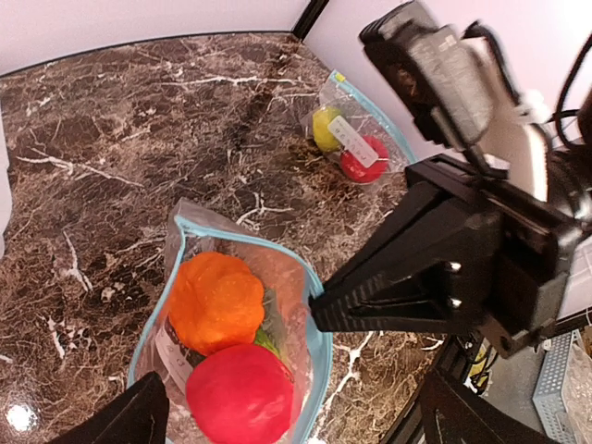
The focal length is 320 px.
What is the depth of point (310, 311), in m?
0.134
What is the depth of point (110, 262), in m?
0.288
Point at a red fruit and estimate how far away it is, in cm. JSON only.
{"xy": [239, 390], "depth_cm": 16.6}
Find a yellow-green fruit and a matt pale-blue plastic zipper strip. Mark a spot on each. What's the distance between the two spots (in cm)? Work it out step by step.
Yellow-green fruit: at (324, 116), depth ≈ 45.9 cm
Matt pale-blue plastic zipper strip: at (391, 129), depth ≈ 43.4 cm
Difference across the image ≈ 10.0 cm
Depth difference = 45.9 - 43.4 = 2.5 cm
Distance = sqrt(difference across the image^2 + depth difference^2) = sqrt(10.0^2 + 2.5^2) = 10.3 cm
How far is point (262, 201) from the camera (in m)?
0.411
